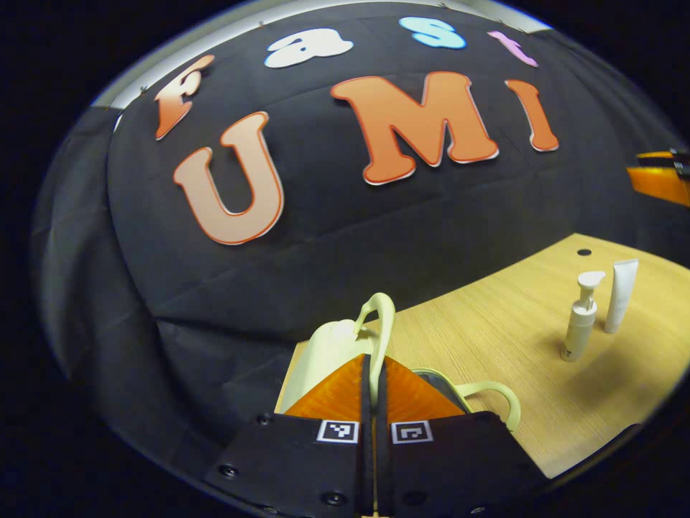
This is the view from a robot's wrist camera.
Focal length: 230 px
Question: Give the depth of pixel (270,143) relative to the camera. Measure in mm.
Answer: 449 millimetres

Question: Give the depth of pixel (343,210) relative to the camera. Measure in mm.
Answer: 522 millimetres

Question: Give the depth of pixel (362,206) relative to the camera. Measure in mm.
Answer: 520 millimetres

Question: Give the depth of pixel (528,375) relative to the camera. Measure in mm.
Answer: 244 millimetres

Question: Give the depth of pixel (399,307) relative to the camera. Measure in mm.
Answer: 636 millimetres

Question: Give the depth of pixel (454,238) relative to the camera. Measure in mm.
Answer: 555 millimetres

